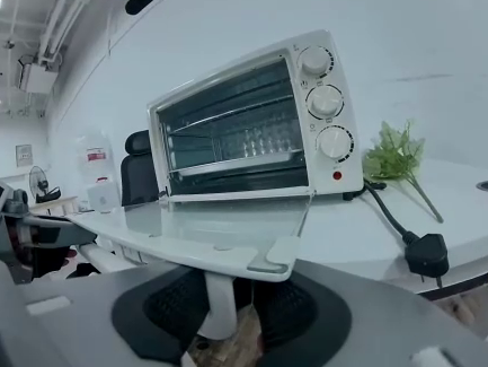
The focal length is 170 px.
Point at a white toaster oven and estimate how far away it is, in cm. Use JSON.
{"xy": [250, 127], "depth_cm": 52.9}
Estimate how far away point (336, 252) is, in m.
0.13
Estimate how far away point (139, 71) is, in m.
1.07
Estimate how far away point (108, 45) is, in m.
1.27
